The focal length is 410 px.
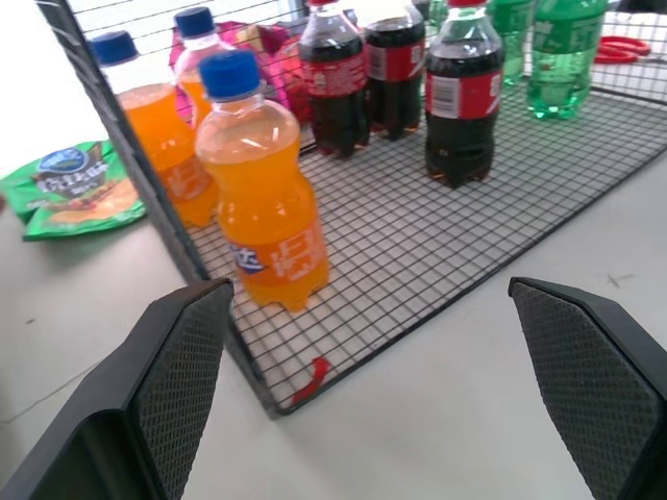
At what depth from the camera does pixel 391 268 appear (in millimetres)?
297

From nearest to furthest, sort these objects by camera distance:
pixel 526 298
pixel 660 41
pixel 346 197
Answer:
pixel 526 298 < pixel 346 197 < pixel 660 41

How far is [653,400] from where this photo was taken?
0.058 meters

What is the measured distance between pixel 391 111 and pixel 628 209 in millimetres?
236

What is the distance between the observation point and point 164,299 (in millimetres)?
83

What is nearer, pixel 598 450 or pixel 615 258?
pixel 598 450

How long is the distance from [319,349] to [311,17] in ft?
0.976

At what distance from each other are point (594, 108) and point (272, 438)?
1.532ft

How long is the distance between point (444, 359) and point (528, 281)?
148mm

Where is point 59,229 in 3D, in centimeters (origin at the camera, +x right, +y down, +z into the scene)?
(-25.9, -2.3, 38.7)

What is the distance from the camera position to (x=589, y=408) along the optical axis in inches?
2.86

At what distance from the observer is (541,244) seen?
0.955 feet

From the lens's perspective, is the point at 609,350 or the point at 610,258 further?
the point at 610,258

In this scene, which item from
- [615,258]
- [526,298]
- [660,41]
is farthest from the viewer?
[660,41]

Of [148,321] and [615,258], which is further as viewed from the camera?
[615,258]

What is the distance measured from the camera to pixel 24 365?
0.922 feet

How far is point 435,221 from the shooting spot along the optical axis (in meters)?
0.331

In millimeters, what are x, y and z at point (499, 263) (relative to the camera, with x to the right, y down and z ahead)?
(117, 7, 283)

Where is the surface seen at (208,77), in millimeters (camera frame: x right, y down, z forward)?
(-61, -87, 201)

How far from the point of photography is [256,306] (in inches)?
11.33

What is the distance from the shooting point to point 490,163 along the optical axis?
14.02 inches

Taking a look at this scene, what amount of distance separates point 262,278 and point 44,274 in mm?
232

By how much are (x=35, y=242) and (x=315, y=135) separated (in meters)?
0.299
